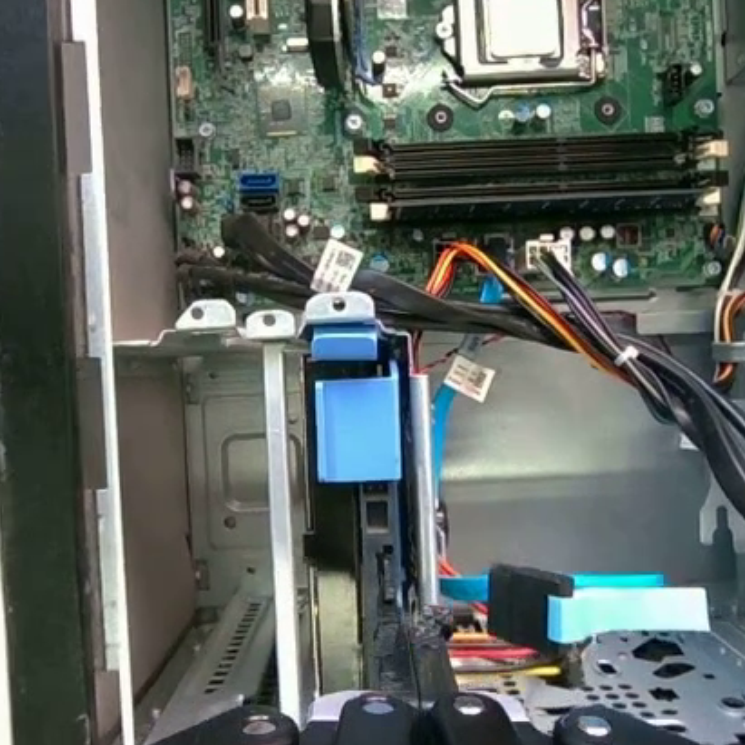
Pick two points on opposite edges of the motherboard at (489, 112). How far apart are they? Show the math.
True size ≈ 24.5 cm
Edges: (173, 112), (716, 112)
Size in pixels = 716 - 173 = 543 px
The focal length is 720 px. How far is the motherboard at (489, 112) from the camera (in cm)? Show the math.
Depth = focal length × true size / size in pixels = 720 × 24.5 / 543 = 32.5 cm
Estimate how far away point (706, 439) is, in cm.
24.1
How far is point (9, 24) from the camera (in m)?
0.17
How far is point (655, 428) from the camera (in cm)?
34.2
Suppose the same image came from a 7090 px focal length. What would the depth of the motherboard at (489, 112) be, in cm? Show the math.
Depth = focal length × true size / size in pixels = 7090 × 24.5 / 543 = 319.9 cm
